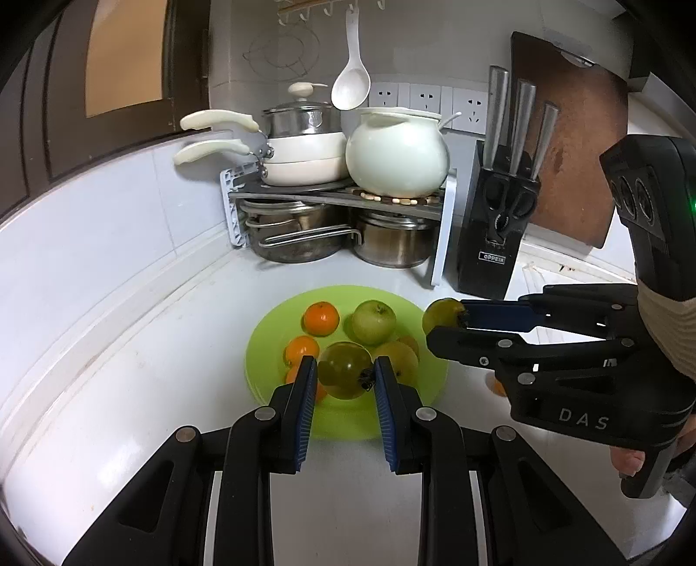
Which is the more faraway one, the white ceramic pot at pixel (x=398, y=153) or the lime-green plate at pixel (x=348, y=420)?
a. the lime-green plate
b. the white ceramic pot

b

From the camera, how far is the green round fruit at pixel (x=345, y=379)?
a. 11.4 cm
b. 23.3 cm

a

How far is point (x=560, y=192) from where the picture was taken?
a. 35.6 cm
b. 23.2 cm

a

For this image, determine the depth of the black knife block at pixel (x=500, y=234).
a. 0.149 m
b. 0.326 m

b

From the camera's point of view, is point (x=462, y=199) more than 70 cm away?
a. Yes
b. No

b

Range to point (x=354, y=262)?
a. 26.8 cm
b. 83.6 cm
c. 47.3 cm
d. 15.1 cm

c

